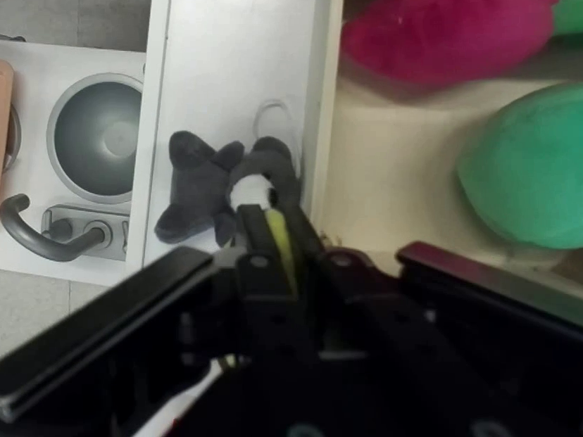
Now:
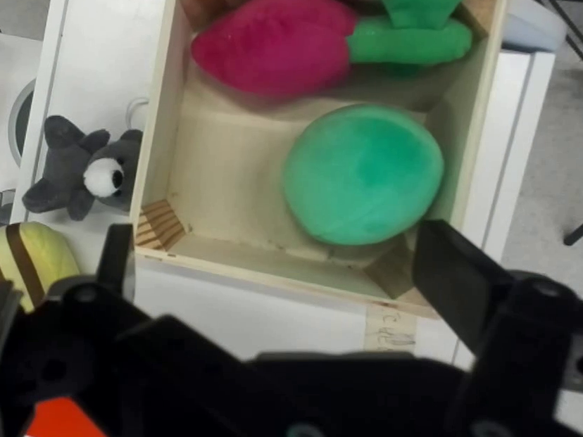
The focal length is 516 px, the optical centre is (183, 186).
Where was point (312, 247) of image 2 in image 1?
[490, 250]
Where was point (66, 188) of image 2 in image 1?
[205, 212]
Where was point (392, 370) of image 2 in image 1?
on the gripper
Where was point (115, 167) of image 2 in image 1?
[268, 185]
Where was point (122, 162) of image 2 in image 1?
[269, 177]
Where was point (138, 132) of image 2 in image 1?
[273, 140]
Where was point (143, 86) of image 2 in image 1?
[270, 86]
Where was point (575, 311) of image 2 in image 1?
on the gripper
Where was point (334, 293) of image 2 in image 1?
hidden
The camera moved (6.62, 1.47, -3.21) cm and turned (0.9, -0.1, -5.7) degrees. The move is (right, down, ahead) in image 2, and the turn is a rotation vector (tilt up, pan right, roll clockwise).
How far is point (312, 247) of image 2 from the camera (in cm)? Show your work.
Match in image 1: (490, 250)
Lens distortion: small
Without the rotation = (490, 250) rotated by (-0.9, 0.1, 5.7) degrees = (484, 289)
Parallax in x = 484 - 312 = 172 px
Pixels from centre = 484 - 183 = 301 px
Depth = (focal length * move right - pixels from centre * move ahead) / parallax = (516 * 6.62 - 301 * (-3.21)) / 172 = (3415.92 - (-966.21)) / 172 = 4382.13 / 172 = 25.5 cm
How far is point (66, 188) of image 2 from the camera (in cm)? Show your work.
Match in image 1: (205, 212)
Lens distortion: small
Without the rotation = (205, 212) rotated by (-0.9, 0.1, 5.7) degrees = (203, 222)
Parallax in x = 203 - 66 = 137 px
Pixels from centre = 203 - 183 = 20 px
Depth = (focal length * move right - pixels from centre * move ahead) / parallax = (516 * 6.62 - 20 * (-3.21)) / 137 = (3415.92 - (-64.2)) / 137 = 3480.12 / 137 = 25.4 cm
